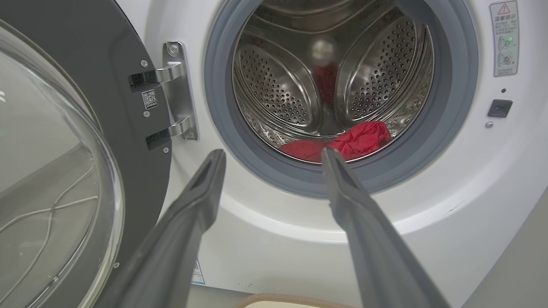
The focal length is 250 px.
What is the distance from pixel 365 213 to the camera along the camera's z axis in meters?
0.073

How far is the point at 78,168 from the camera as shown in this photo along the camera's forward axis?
24.5 centimetres

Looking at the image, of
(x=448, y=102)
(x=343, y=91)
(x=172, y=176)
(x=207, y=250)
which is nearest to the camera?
(x=448, y=102)

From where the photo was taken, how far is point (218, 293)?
0.591 metres

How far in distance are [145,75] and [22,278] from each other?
9.56 inches

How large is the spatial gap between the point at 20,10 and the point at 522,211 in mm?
610

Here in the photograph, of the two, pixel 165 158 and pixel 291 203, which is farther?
pixel 291 203

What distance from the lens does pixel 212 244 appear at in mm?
488

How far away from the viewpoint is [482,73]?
10.79 inches

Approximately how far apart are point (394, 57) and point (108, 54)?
0.670 metres

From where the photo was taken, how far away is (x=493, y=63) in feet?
0.871

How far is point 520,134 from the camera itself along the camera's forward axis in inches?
11.43

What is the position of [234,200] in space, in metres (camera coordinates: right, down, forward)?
(-0.070, 0.082, 0.441)

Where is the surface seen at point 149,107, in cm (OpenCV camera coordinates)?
(-14.9, -5.6, 29.2)

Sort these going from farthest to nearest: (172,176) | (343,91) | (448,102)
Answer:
(343,91)
(172,176)
(448,102)

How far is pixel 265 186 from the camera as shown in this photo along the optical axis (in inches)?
16.46

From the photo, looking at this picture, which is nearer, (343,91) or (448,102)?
(448,102)

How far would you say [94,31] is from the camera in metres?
0.222

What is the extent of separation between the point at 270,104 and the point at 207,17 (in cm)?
48.5

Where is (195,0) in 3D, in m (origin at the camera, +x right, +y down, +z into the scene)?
(-0.095, -0.184, 0.285)

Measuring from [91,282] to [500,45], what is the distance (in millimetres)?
492

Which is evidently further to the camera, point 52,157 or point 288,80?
point 288,80

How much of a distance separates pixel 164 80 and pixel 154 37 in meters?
0.060
